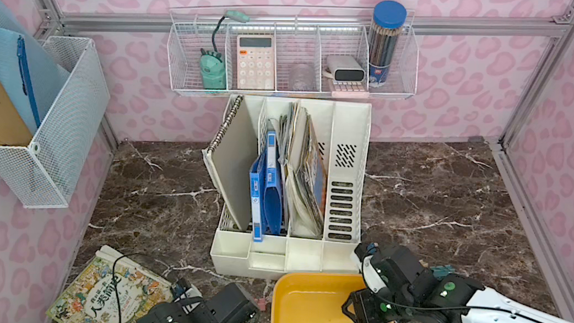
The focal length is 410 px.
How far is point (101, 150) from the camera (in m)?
1.22
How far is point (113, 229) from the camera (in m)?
1.05
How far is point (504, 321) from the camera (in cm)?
53.0
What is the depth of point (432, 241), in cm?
101.3
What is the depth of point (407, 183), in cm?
113.5
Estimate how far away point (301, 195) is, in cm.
90.1
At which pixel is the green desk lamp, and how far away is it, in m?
(212, 68), 0.924 m
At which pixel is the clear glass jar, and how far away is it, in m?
(301, 76), 0.972 m
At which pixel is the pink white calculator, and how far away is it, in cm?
(255, 60), 96.8 cm
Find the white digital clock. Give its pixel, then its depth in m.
(344, 70), 0.901 m
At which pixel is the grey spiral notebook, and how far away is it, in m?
(229, 152), 0.831 m
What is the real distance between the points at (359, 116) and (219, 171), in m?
0.34
